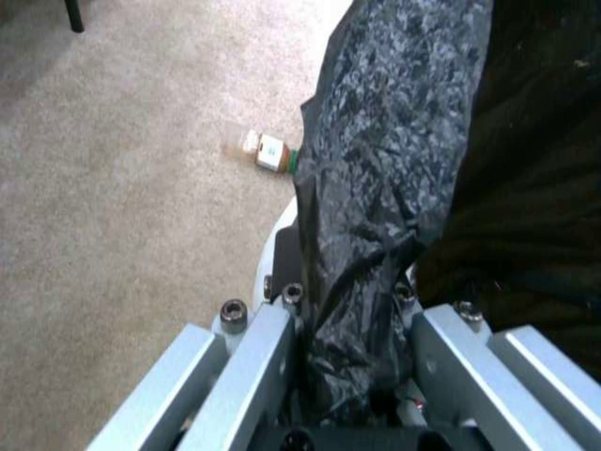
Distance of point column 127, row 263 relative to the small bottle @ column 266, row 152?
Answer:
Approximately 0.300 meters
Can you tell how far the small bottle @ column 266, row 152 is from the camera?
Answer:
Approximately 0.637 meters
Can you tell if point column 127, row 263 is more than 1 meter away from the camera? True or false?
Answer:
False
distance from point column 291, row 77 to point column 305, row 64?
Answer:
Approximately 0.080 meters
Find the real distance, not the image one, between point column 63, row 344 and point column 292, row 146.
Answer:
Approximately 0.509 meters
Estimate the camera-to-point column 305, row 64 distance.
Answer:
Approximately 0.913 meters
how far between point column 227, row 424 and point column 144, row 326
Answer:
Approximately 0.453 meters
